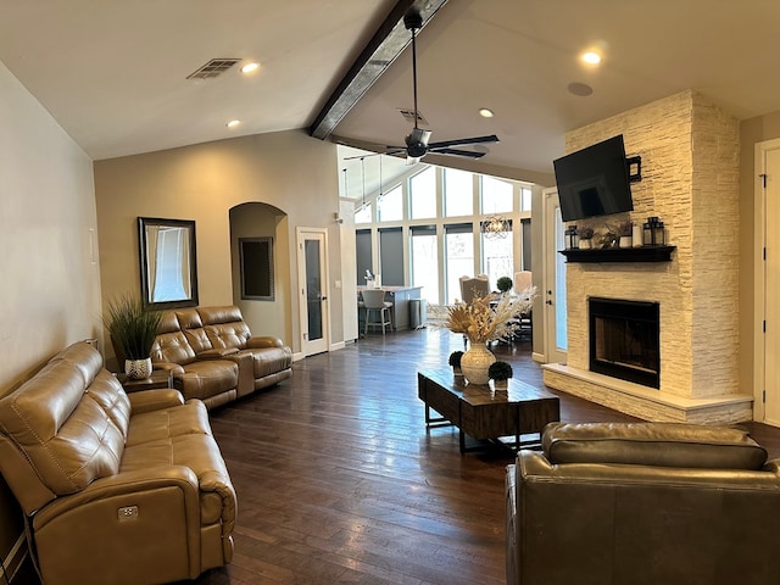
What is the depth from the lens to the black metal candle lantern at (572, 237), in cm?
568.8
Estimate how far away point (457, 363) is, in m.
4.586
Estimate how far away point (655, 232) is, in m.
4.637
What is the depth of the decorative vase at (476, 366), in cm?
415.6
